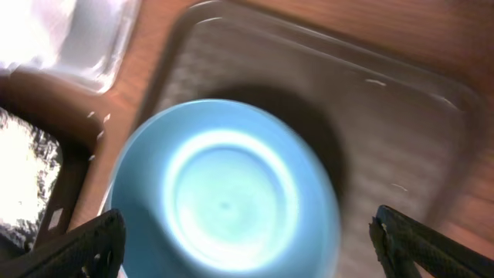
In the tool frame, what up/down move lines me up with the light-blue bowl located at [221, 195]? down: 89 millimetres
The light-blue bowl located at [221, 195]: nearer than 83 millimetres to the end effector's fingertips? no
